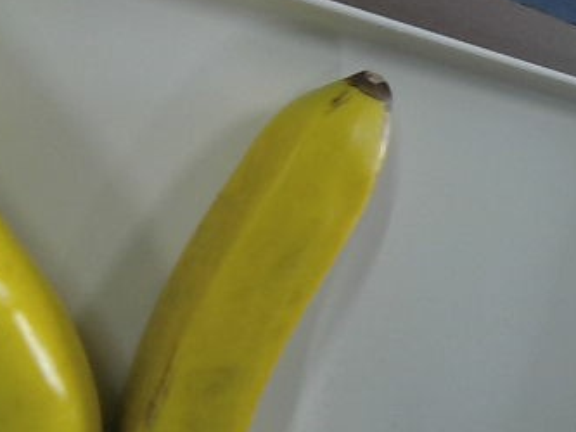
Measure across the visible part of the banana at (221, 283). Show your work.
Real size ≈ 3.9 cm
Endpoints: (176, 263), (298, 318)
Apparent size = √((298 − 176)² + (318 − 263)²) = 134 px
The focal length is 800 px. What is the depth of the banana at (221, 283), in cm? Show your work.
Depth = focal length × real size ÷ apparent size = 800 × 3.9 ÷ 134 = 23.3 cm
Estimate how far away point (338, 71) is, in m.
0.251
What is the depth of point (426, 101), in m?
0.267
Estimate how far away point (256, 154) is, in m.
0.226
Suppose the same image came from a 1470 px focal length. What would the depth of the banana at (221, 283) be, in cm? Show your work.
Depth = focal length × real size ÷ apparent size = 1470 × 3.9 ÷ 134 = 42.8 cm
